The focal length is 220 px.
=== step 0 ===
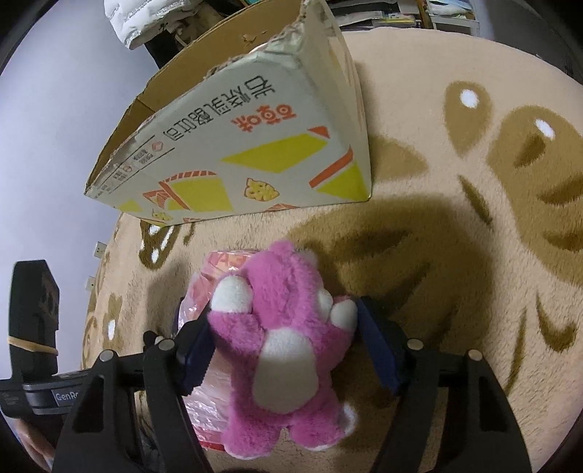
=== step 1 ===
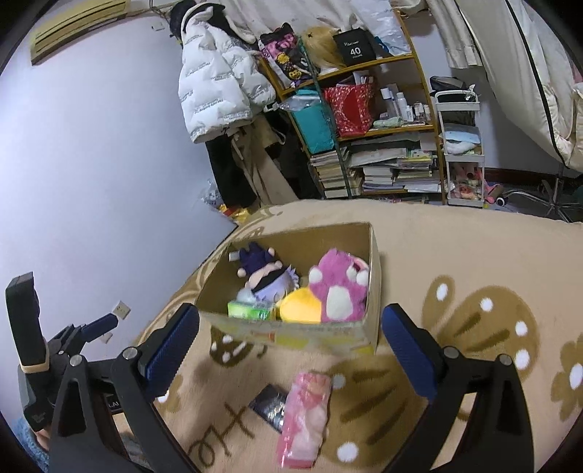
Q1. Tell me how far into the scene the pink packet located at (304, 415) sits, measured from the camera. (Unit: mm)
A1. 201

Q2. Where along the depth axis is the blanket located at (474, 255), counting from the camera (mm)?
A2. 280

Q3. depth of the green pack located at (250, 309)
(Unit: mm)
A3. 325

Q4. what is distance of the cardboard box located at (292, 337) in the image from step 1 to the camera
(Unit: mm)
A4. 261

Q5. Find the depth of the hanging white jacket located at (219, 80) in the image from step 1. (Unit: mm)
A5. 750

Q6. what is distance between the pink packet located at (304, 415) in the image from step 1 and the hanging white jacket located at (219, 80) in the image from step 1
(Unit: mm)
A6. 1097

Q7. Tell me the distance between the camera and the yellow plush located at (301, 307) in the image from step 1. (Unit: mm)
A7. 310

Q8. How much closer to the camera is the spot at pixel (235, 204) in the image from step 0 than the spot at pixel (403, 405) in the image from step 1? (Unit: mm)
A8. 28

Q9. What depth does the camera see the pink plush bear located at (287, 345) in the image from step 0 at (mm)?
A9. 92

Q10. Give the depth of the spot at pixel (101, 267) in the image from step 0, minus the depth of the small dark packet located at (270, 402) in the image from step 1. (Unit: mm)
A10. 152

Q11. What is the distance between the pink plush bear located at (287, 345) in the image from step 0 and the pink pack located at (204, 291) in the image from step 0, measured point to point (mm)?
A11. 67

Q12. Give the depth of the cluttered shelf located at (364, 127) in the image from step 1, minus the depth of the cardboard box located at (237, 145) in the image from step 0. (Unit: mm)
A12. 812

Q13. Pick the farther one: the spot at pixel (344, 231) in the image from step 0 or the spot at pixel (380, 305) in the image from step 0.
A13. spot at pixel (344, 231) in the image from step 0

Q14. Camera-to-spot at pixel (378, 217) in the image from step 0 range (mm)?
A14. 129

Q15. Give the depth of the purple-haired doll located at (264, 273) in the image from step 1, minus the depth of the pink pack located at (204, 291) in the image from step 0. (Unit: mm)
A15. 222

